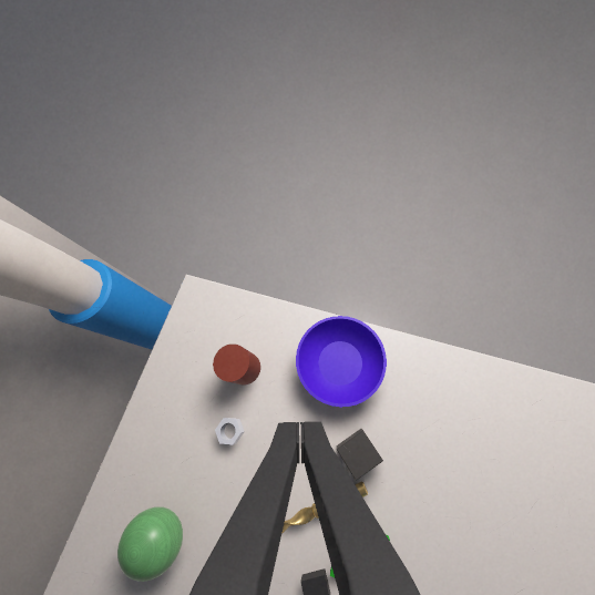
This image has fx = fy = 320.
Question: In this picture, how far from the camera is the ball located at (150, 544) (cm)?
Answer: 28 cm.

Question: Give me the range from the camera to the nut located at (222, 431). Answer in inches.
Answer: 14 in.

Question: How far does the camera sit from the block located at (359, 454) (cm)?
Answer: 31 cm.

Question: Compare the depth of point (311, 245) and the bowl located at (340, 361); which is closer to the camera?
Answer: The bowl located at (340, 361).

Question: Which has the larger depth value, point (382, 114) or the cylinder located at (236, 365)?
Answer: Point (382, 114).

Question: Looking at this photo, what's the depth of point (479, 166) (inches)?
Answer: 49 in.

